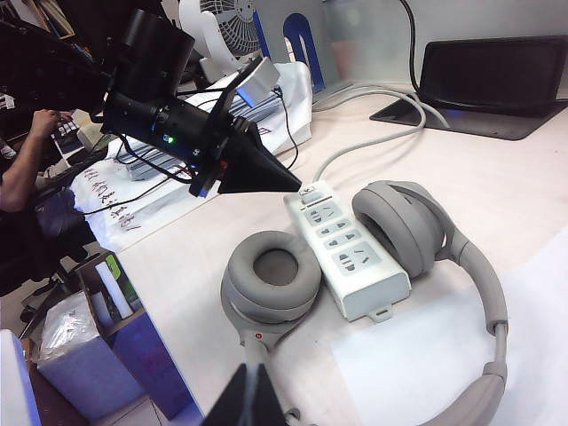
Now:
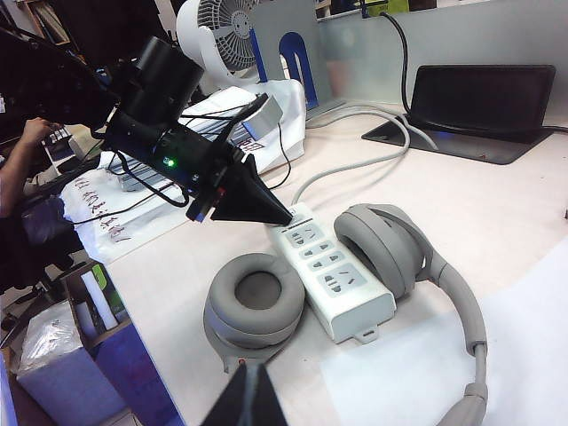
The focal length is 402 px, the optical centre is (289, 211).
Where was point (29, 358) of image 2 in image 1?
[48, 348]
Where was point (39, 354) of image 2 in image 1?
[58, 344]
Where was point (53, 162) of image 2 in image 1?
[63, 155]
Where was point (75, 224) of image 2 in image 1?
[86, 215]
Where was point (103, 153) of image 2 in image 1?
[110, 143]
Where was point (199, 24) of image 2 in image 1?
[201, 9]
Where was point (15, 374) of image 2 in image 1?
[35, 363]
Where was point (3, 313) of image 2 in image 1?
[22, 305]
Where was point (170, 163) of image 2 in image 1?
moved
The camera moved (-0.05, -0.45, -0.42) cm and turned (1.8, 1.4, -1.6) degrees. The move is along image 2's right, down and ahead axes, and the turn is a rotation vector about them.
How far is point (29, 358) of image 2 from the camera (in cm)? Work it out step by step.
Match in image 1: (48, 348)
Lens distortion: small
With the camera's turn undone = (48, 348) rotated by (-1.8, -1.4, 1.6) degrees = (28, 357)
Disparity in x = 28 − 29 = -1 px, too small to triangulate
Depth by eye ≈ 118.5 cm
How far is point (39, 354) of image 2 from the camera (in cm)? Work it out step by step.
Match in image 1: (58, 344)
Lens distortion: small
With the camera's turn undone = (58, 344) rotated by (-1.8, -1.4, 1.6) degrees = (38, 353)
Disparity in x = 38 − 39 = -1 px, too small to triangulate
Depth by eye ≈ 119.0 cm
